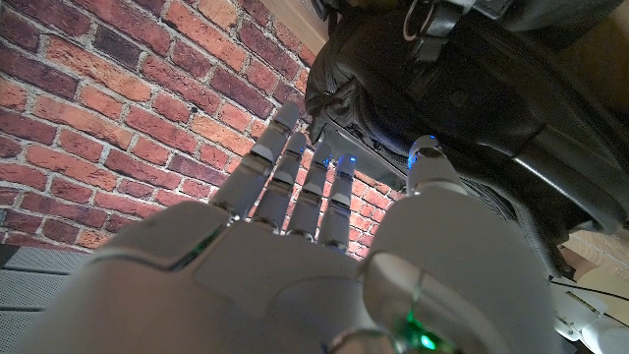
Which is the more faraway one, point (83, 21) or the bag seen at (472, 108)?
Point (83, 21).
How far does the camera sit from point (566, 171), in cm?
13 cm.
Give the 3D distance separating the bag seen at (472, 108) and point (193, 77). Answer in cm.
69 cm.
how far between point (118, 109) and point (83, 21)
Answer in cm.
18 cm.
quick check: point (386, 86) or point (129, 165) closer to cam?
Point (386, 86).
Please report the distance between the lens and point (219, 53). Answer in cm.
61 cm.
